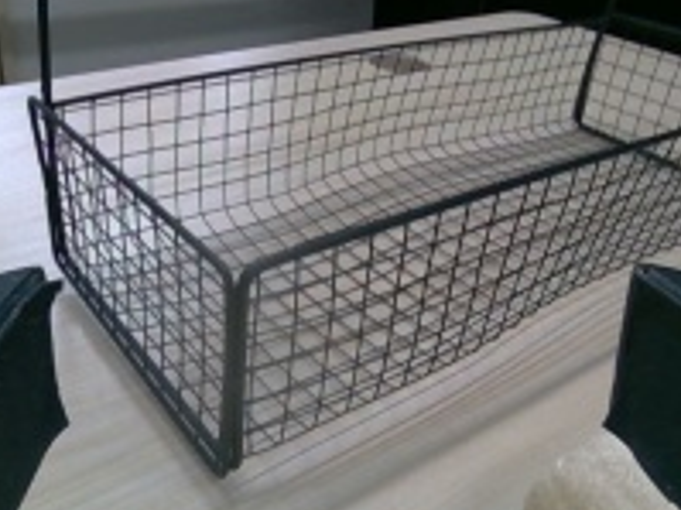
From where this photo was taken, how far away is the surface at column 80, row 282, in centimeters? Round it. 31 cm
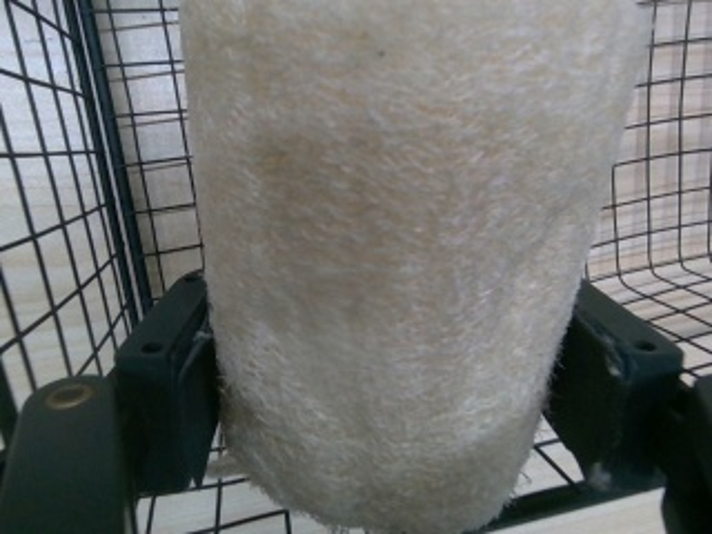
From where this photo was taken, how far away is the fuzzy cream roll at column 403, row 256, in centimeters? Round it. 5 cm
